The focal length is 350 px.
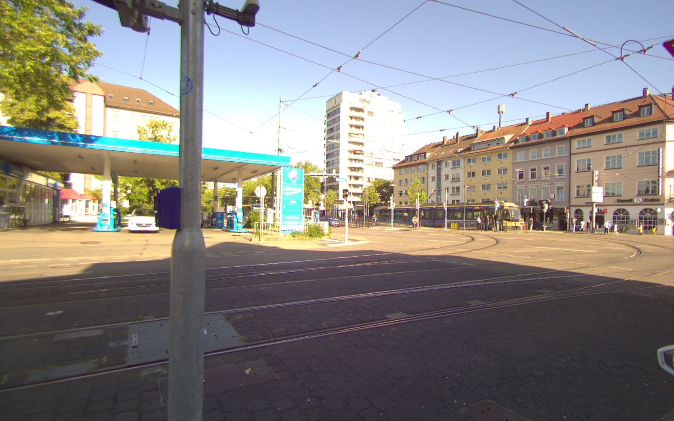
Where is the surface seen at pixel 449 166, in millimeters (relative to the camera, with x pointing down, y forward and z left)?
(-9737, 75677, -24086)

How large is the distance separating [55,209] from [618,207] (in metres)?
71.9

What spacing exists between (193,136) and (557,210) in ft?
217

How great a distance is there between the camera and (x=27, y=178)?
26.8 m

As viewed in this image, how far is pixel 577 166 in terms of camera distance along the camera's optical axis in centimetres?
5388

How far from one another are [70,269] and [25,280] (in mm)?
1716

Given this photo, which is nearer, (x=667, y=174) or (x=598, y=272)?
(x=598, y=272)

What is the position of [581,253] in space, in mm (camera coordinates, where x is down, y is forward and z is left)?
(1460, 13008, -9109)

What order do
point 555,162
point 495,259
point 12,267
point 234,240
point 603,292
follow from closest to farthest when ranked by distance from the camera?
point 603,292
point 12,267
point 495,259
point 234,240
point 555,162

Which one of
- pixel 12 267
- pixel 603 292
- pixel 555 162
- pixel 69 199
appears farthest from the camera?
pixel 555 162

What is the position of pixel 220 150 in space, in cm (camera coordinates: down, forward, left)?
(-382, 2189, 750)

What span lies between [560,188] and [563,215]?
169 inches

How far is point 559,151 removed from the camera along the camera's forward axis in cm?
5628

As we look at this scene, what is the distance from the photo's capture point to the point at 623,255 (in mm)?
12604

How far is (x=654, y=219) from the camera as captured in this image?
150ft

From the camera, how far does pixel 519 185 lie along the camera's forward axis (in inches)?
2440

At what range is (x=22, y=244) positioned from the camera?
1371cm

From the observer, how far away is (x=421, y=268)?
8624mm

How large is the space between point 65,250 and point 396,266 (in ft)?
39.3

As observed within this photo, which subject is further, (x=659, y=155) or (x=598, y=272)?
(x=659, y=155)

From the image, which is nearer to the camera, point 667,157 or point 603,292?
point 603,292

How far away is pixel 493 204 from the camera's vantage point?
37.0 meters

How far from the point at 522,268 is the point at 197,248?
11651 millimetres
